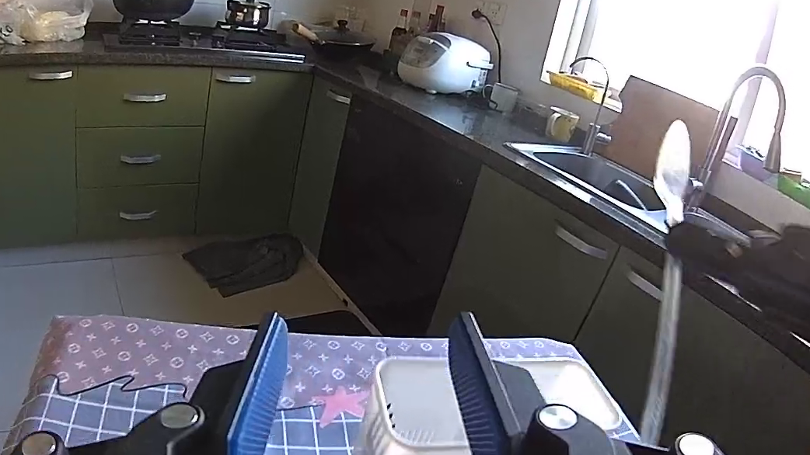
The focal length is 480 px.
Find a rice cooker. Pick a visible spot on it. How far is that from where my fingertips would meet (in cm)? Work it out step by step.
Where the fingertips would meet: at (365, 334), depth ≈ 13.1 cm
Rice cooker: at (441, 64), depth ≈ 155.1 cm
Ahead = object depth − fingertip depth = 155.1 − 13.1 = 142.0 cm
Right of the fingertips ≈ 25.3 cm
Down from the fingertips ≈ -52.9 cm
Distance = √(ahead² + right² + down²) = √(142.0² + 25.3² + (-52.9)²) = 153.6 cm
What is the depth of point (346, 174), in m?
1.613
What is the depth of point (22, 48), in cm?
120.3
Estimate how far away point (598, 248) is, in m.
0.857
